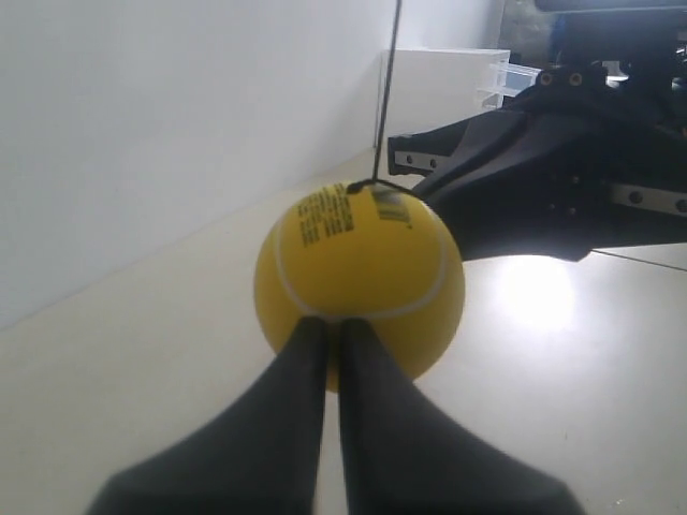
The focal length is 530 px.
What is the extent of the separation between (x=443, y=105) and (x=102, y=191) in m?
0.795

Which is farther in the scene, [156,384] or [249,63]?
[249,63]

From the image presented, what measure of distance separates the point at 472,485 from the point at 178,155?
656 millimetres

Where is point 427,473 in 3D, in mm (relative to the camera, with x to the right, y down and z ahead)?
(9, 26, 58)

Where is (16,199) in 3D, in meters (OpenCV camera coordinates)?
(-0.296, -0.032, 0.487)

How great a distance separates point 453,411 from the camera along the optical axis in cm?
43.0

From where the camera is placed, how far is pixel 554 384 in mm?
469

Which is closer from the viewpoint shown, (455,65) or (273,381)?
(273,381)

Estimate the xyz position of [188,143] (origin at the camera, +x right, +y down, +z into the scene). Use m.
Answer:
(-0.194, -0.115, 0.671)

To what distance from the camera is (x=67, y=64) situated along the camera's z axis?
49.6 centimetres

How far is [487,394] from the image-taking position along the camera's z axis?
45.1 cm

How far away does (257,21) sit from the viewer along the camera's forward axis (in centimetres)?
73.1

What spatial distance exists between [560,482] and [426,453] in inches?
14.50

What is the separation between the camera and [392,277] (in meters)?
0.125

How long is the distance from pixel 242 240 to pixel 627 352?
47.6cm

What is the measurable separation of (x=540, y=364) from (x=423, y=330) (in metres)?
0.414

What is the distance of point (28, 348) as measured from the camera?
48.6 cm

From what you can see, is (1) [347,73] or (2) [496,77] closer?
(1) [347,73]

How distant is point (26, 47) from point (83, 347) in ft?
0.878

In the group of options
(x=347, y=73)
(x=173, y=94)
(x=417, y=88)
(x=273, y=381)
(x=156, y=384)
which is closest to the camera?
(x=273, y=381)

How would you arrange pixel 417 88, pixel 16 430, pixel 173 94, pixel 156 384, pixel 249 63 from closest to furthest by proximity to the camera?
pixel 16 430
pixel 156 384
pixel 173 94
pixel 249 63
pixel 417 88

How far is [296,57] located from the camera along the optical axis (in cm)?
84.3

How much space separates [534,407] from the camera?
43.9cm
